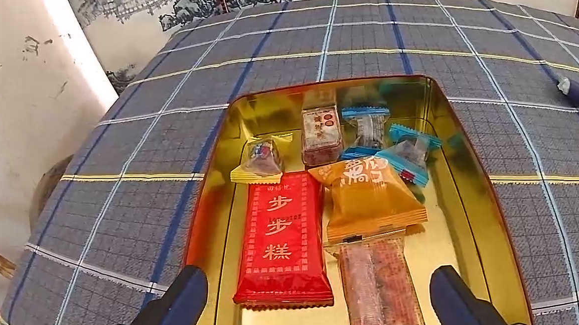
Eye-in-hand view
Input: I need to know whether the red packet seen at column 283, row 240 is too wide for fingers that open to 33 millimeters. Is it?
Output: Yes.
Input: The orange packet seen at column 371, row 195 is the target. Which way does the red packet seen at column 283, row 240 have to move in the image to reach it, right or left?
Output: right
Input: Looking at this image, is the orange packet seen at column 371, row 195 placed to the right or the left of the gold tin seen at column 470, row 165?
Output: left
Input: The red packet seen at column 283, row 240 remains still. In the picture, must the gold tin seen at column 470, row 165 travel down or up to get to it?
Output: down
